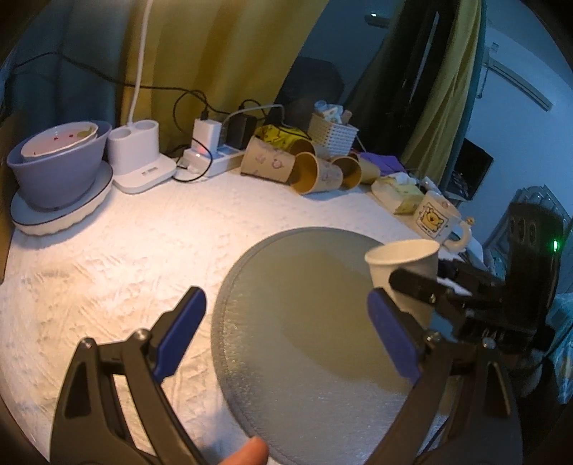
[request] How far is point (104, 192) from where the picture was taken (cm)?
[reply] Approx. 19.6 cm
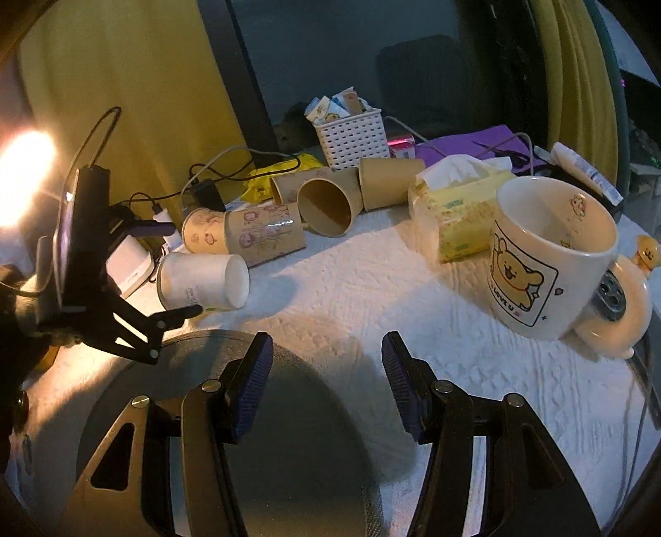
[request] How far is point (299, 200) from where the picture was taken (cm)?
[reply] Approx. 28.3 cm
